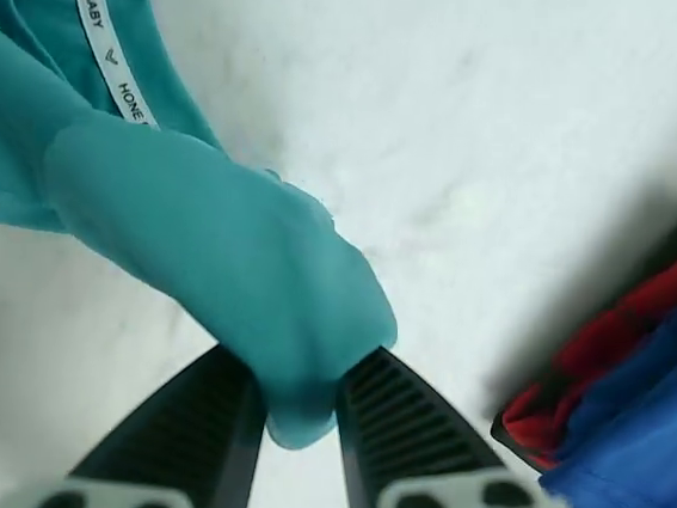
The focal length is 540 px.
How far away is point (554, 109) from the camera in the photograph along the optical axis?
21.7 cm

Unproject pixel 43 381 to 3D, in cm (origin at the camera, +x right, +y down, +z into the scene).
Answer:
(-13.4, 5.8, 24.4)

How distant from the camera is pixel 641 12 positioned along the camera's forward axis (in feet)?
0.685

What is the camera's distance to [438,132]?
21.8 cm

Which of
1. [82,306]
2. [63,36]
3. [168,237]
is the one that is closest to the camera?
[168,237]

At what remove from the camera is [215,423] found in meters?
0.098

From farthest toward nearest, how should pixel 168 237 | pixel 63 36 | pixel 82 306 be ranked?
pixel 82 306 → pixel 63 36 → pixel 168 237

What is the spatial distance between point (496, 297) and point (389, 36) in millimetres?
118

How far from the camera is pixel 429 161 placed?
22.2cm

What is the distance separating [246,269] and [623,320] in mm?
179

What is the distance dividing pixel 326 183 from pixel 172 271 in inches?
4.57

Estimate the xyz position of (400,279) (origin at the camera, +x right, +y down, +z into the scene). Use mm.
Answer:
(27, 11, 235)

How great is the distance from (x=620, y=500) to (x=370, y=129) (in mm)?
176

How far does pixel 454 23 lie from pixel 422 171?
5.7 centimetres

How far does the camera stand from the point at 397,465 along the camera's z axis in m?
0.088

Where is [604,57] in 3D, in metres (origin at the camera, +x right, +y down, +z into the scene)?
(0.104, -0.076, 0.213)

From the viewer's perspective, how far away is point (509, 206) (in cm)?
22.8

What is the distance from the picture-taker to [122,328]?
0.237 meters

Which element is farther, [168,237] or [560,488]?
[560,488]

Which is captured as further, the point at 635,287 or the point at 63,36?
the point at 635,287

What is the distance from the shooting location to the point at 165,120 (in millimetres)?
204

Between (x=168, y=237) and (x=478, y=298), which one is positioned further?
(x=478, y=298)

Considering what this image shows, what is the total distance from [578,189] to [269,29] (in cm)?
14.1
